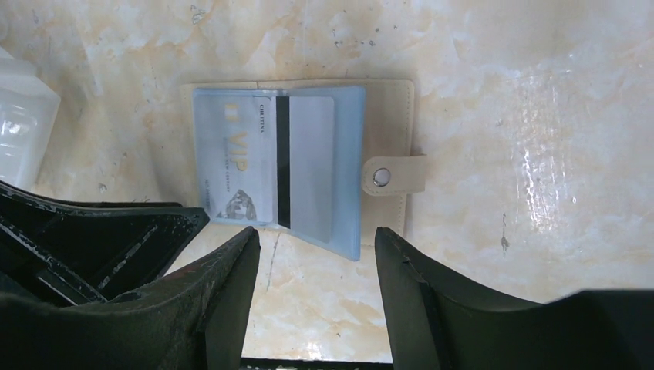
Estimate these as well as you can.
Query: Less than 20 in between the lens and the spot at pixel [25, 45]? Write 1 for yes and 0 for no.
Result: 1
Query: Depth comparison between the spot at pixel [315, 193] and the spot at pixel [89, 157]: which is farther? Use a full sentence.
Result: Of the spot at pixel [315, 193] and the spot at pixel [89, 157], the one with the larger depth is the spot at pixel [89, 157].
Query: How far away from the viewer does the spot at pixel [296, 299] sit? Use a full sentence.
Result: Seen from the camera, the spot at pixel [296, 299] lies at a depth of 10.0 in.
Query: Need the closer of the spot at pixel [315, 216] and the spot at pixel [217, 332] to the camera. Use a full sentence.
Result: Between the spot at pixel [315, 216] and the spot at pixel [217, 332], the one closer to the camera is the spot at pixel [217, 332].
Query: What's the spatial distance between the spot at pixel [272, 166] and the spot at pixel [315, 216]? Use a full sentence.
Result: The distance separating the spot at pixel [272, 166] and the spot at pixel [315, 216] is roughly 1.8 in.
Query: What distance is the spot at pixel [272, 166] from the camera at? Use a full sentence.
Result: The camera sees the spot at pixel [272, 166] at a depth of 8.8 in.
